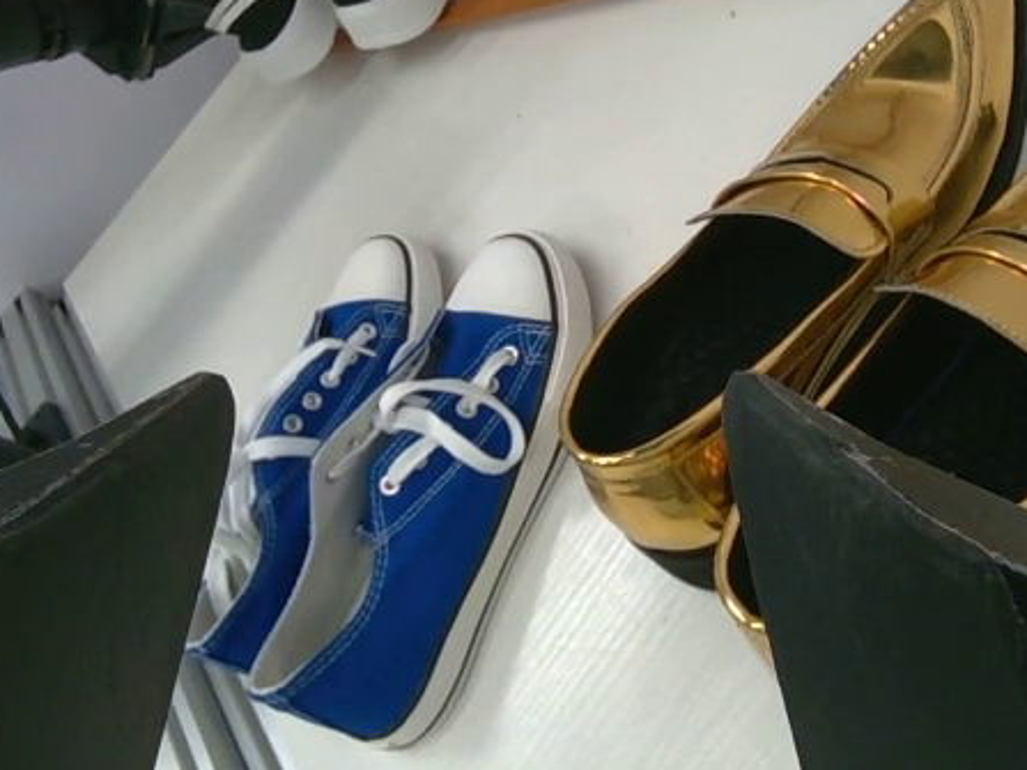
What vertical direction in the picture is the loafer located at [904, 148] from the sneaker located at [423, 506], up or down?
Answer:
up
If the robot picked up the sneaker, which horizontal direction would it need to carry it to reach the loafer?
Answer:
right
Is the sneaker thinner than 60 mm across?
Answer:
no
